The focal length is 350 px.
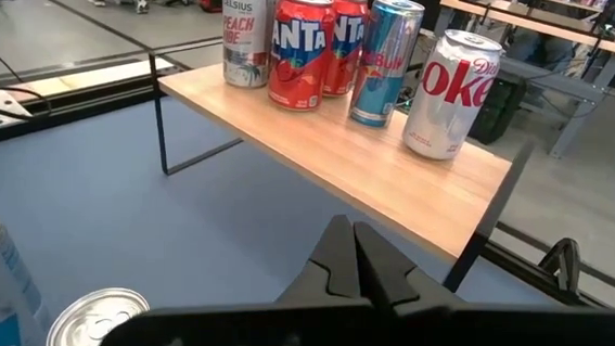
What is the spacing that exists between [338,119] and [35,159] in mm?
445

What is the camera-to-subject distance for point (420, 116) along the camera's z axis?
1.147 ft

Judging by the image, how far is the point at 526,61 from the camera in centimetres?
230.5

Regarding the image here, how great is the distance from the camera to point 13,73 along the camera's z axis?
2.331 meters

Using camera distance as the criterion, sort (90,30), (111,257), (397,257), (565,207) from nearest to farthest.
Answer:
(397,257), (111,257), (565,207), (90,30)

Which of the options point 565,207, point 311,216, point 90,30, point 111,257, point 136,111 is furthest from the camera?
point 90,30

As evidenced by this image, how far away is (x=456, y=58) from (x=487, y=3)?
2.508 meters

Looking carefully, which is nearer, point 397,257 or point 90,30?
point 397,257

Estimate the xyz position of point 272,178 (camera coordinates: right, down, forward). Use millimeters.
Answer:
(-53, 8, 547)

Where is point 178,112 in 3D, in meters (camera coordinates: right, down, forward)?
(-0.247, -0.117, 0.688)

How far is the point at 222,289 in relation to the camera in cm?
37.0

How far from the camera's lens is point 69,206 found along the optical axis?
1.476 feet

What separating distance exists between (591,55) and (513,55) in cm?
44.0

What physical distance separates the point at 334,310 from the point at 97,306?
24.1 centimetres

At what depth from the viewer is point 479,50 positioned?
0.988 feet

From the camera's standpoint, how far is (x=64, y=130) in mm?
593

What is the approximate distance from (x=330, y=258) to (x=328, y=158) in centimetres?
26.6

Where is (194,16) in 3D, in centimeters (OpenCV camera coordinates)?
(-125.1, -173.9, 397.1)

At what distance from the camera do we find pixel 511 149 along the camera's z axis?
2393mm

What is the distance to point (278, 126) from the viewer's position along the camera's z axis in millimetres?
384

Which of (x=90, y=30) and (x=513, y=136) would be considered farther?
(x=90, y=30)

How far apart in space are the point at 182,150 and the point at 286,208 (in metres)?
0.215

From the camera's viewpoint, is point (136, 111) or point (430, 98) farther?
point (136, 111)
